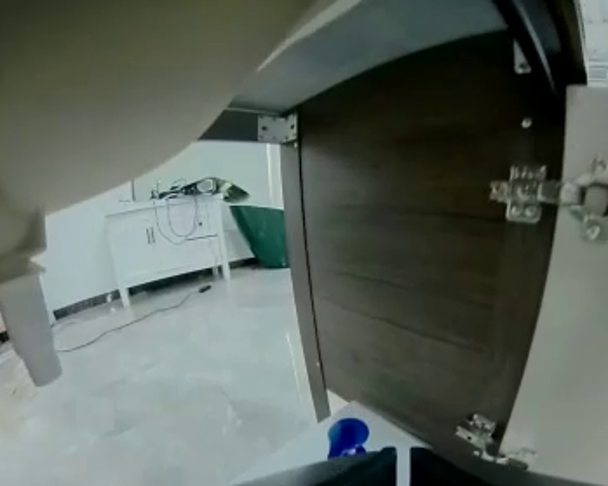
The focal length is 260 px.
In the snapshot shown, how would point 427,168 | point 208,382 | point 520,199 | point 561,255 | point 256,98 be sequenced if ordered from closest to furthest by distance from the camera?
1. point 561,255
2. point 520,199
3. point 427,168
4. point 256,98
5. point 208,382

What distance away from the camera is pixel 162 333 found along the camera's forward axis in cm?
150.3

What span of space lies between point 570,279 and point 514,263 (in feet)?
0.177

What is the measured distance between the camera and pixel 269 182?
3432 millimetres

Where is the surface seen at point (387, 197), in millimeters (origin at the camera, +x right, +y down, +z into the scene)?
(95, -57, 308)

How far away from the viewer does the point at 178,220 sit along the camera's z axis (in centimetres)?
237.2

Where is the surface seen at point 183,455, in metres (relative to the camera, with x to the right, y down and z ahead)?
(-0.378, 0.534, 0.587)

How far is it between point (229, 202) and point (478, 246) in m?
2.735

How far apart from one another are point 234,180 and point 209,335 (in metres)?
2.205

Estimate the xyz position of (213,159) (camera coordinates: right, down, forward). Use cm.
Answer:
(-100.9, -92.8, 309.3)

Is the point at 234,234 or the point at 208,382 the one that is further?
the point at 234,234

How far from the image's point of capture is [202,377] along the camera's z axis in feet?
3.211

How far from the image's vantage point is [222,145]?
123.30 inches

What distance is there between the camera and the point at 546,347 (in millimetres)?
143

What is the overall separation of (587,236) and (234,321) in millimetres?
1595

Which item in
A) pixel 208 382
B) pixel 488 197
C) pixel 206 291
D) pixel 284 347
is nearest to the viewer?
pixel 488 197

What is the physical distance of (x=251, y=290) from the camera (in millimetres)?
2141

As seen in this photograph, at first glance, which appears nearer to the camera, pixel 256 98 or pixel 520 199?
pixel 520 199

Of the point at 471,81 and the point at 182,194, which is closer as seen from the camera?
the point at 471,81

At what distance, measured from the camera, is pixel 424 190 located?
0.263 metres

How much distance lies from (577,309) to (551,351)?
45 millimetres

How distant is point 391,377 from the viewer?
334 millimetres

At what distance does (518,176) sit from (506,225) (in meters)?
0.044
